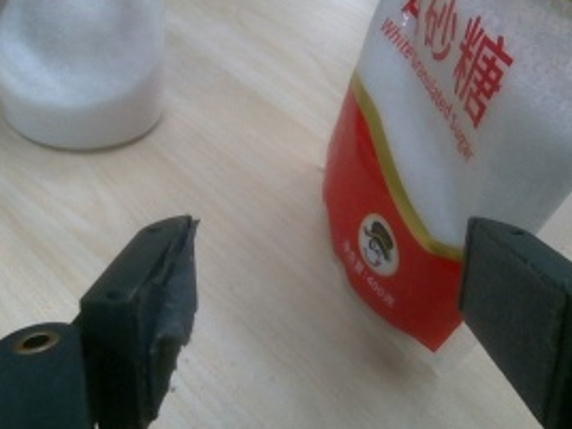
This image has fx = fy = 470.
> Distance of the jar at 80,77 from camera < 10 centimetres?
Nope.
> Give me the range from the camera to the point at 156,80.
About 22.6 centimetres.
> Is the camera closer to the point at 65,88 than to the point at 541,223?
Nope.
